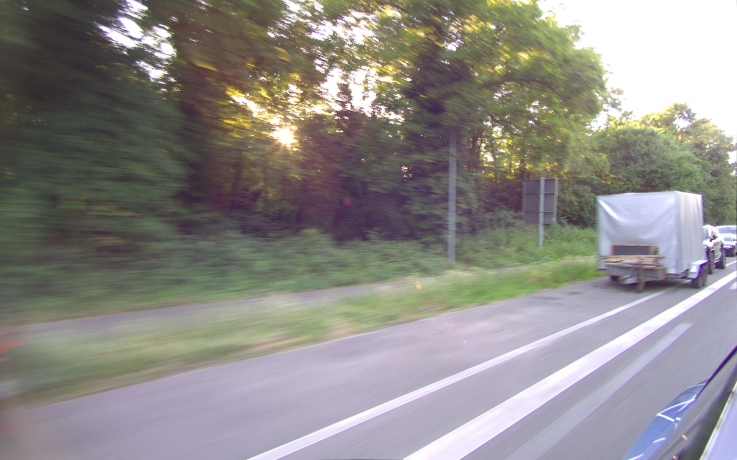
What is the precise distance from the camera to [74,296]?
290 inches

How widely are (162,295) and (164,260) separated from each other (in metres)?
1.69

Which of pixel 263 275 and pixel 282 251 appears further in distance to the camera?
pixel 282 251

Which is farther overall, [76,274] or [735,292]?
[735,292]

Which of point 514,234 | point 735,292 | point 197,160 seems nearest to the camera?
point 735,292

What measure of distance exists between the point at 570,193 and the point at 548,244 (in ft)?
42.1

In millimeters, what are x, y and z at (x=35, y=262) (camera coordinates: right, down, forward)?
(-6719, 727, 7800)

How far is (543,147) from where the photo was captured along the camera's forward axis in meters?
16.7

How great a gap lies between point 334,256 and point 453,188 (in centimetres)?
597

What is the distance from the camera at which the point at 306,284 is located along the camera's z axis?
9.65 metres

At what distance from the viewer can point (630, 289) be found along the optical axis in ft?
30.7

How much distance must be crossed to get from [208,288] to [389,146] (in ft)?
28.6

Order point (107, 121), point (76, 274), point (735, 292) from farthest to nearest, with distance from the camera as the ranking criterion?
point (735, 292)
point (107, 121)
point (76, 274)

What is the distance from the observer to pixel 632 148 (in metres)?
32.9

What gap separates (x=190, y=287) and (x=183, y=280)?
64 cm

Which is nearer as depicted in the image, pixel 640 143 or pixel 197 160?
pixel 197 160

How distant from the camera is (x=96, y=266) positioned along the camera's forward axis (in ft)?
27.4

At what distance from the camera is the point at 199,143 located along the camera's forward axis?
13770mm

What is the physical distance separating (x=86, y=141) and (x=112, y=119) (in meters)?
1.08

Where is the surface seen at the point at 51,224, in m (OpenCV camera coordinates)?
(-6.53, -0.01, 7.98)

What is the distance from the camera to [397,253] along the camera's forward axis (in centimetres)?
1350

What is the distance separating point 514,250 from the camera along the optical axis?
18.3 meters

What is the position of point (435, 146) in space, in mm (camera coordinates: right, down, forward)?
(2882, -3047, 15266)
